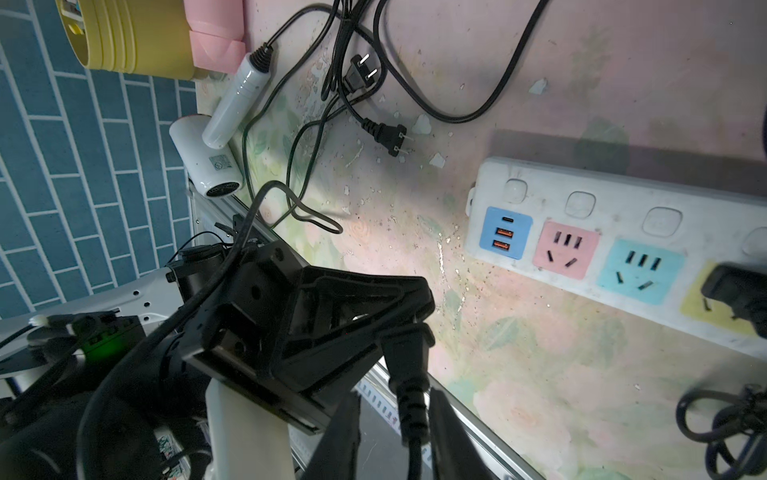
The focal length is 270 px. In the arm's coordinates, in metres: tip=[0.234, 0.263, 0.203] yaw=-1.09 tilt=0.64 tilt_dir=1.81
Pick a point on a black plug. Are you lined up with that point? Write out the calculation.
Black plug: at (408, 353)
Spot straight below the gripper: (417, 365)
Gap right in the image ≈ -0.006 m
Gap up in the image ≈ 0.001 m
Image right, in the arm's axes = (cos(yaw), sin(yaw)) = (cos(-1.09), sin(-1.09)) = (0.462, -0.887)
Image up, in the arm's axes = (-sin(yaw), cos(yaw)) = (0.887, 0.462)
Move = gap right × image right + gap up × image up = -0.006 × (0.462, -0.887) + 0.001 × (0.887, 0.462) = (-0.002, 0.006) m
Goal = tip + move = (0.234, 0.263) + (-0.002, 0.006) = (0.232, 0.269) m
Distance to move = √((-0.002)² + 0.006²) = 0.006 m
Lined up (within 0.02 m)? 0.006 < 0.02, so yes
